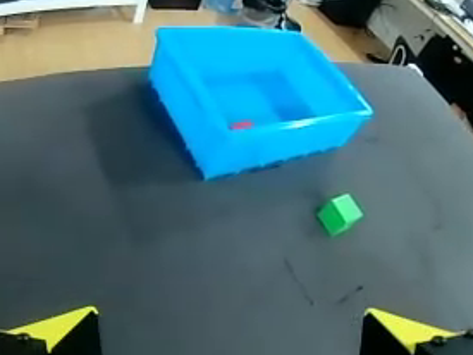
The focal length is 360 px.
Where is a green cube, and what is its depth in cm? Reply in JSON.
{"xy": [337, 212], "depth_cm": 35.7}
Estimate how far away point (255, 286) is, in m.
0.304
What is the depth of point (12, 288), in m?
0.229
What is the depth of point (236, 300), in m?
0.290
